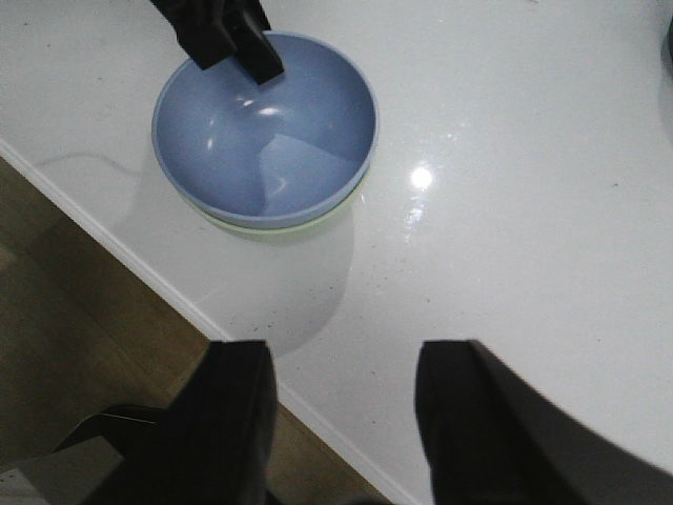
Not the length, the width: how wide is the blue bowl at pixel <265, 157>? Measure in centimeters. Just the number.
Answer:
13.6
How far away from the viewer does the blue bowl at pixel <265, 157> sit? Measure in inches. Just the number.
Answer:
14.9
